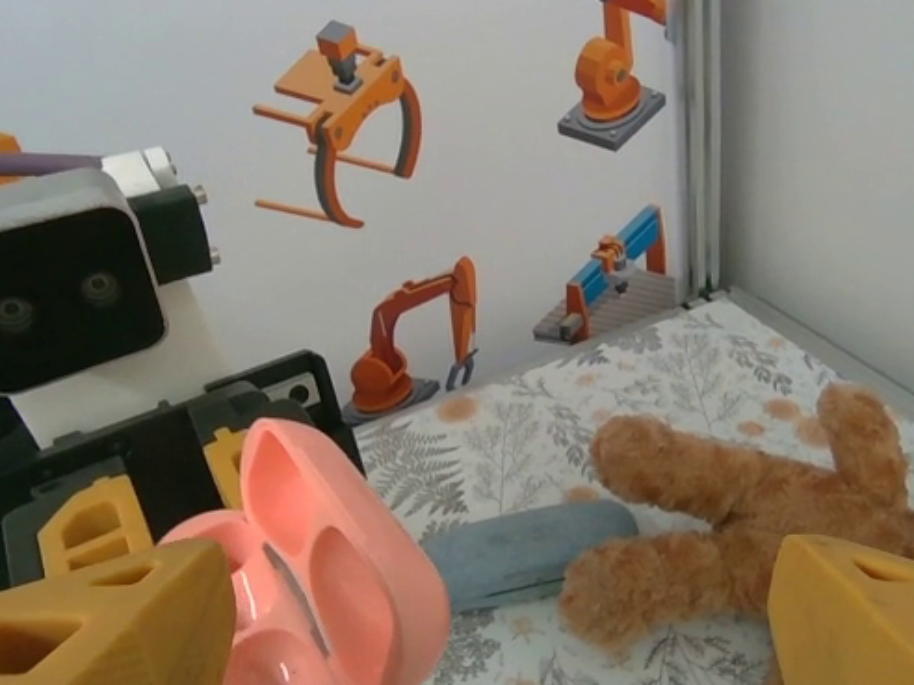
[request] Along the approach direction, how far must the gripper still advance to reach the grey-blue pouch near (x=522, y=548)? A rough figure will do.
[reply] 32 cm.
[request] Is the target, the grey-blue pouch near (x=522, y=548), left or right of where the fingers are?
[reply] Right.
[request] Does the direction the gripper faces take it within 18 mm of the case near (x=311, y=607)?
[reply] No.
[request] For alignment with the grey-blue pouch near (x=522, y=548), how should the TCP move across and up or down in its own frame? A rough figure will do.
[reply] Right: 2 cm / down: 31 cm.
